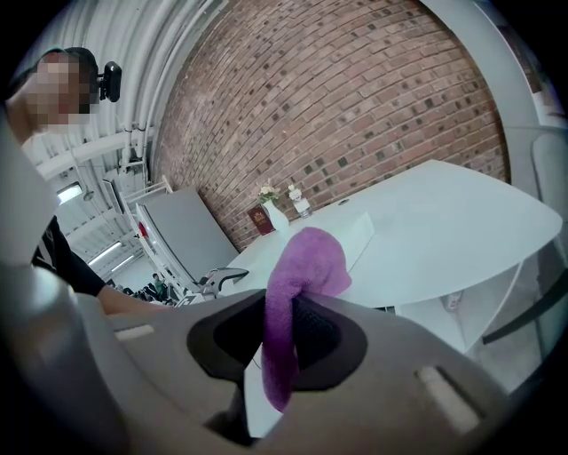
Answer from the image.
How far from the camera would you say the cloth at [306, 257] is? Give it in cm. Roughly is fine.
10 cm.
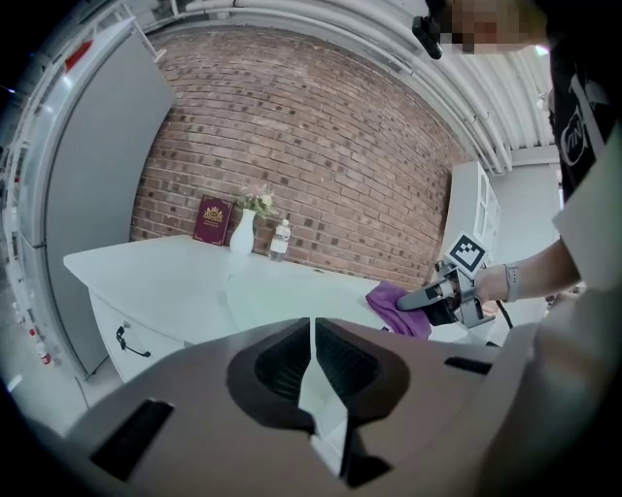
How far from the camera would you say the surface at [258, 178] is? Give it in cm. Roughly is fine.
69 cm.
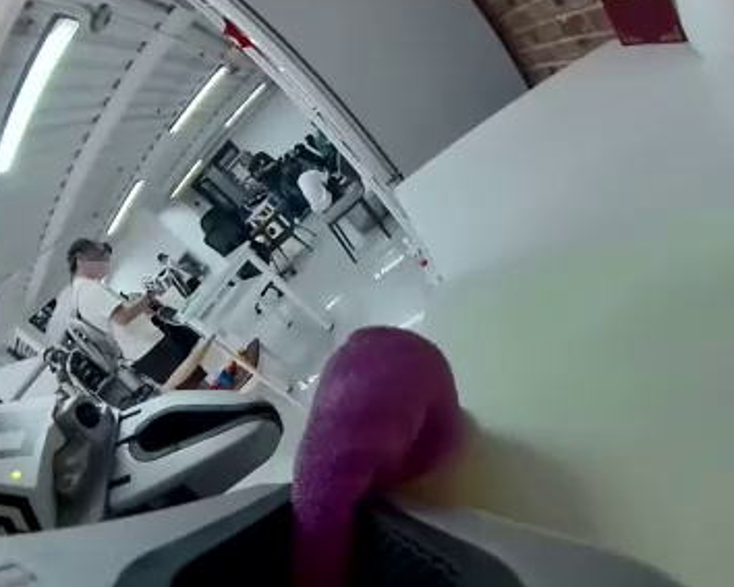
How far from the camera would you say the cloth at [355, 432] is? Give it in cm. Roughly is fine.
9 cm.
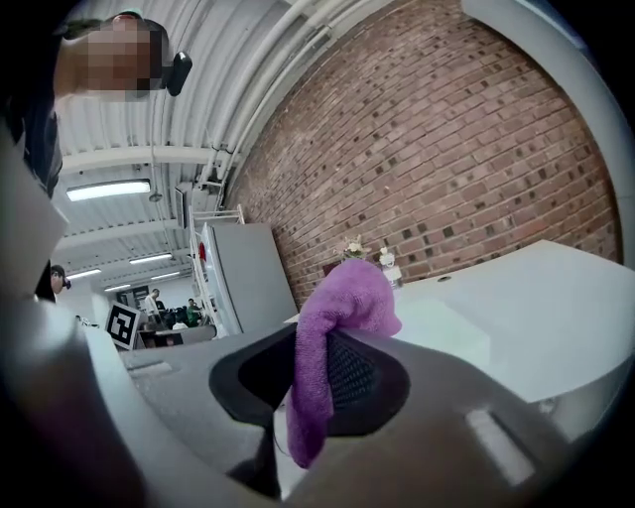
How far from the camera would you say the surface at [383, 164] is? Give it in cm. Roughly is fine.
66 cm.
